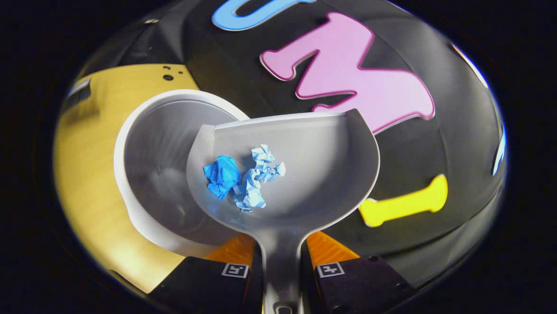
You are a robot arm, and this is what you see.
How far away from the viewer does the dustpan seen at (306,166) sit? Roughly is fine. I'd say 17 cm.
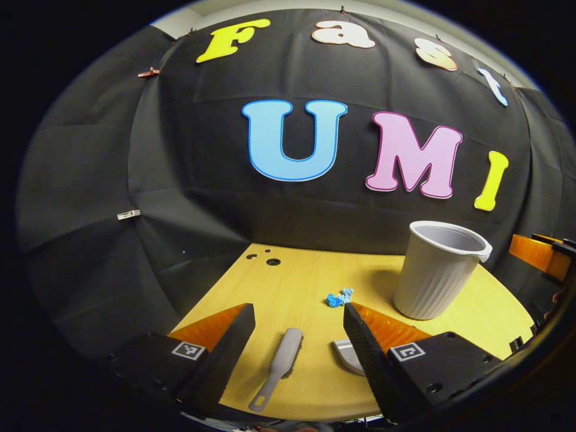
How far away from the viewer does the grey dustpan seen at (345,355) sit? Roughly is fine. I'd say 28 cm.
